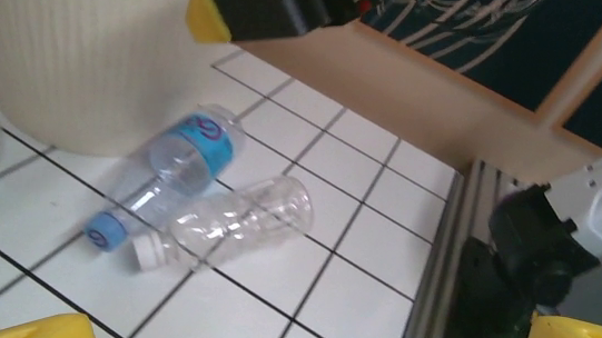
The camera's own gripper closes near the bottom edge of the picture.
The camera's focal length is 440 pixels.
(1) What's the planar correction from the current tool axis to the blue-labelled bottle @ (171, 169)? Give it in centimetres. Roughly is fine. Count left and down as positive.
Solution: [13, 10]
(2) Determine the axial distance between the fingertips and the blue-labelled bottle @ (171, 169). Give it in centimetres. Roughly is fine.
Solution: 30
